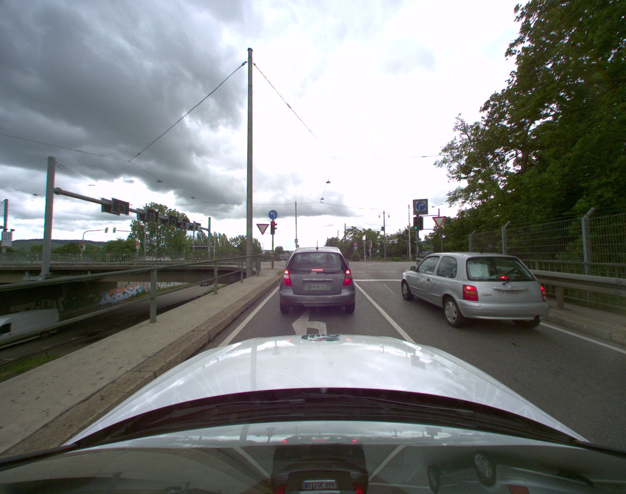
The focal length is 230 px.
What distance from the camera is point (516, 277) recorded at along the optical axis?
3.85 meters

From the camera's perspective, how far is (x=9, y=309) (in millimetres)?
25508

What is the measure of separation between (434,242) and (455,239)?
3268 cm

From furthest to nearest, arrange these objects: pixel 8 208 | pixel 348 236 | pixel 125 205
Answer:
pixel 348 236
pixel 8 208
pixel 125 205

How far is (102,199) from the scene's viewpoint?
21.4 m

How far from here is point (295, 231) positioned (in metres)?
46.5

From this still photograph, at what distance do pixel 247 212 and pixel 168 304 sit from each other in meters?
33.1

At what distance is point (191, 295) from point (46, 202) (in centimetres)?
3253

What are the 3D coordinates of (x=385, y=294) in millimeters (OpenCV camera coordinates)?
(2213, 1561, 7580)

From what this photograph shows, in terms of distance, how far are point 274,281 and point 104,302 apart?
4287cm

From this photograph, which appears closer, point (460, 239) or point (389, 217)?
point (460, 239)

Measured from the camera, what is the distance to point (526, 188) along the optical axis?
1041 centimetres

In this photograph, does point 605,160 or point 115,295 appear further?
point 115,295

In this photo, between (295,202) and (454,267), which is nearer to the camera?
(454,267)

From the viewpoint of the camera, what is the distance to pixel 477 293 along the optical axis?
3.86m

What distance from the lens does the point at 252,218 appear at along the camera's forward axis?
11866 mm

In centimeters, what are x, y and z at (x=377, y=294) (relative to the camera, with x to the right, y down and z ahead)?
(197, 158, 772)

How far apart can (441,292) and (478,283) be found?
0.98 m

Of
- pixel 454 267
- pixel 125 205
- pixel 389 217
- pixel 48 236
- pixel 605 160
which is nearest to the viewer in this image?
pixel 454 267

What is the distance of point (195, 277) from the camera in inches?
720

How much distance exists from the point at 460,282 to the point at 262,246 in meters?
38.9

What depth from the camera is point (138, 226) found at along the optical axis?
72.1m

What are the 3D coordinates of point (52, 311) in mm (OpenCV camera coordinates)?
(-24803, 6052, 21950)
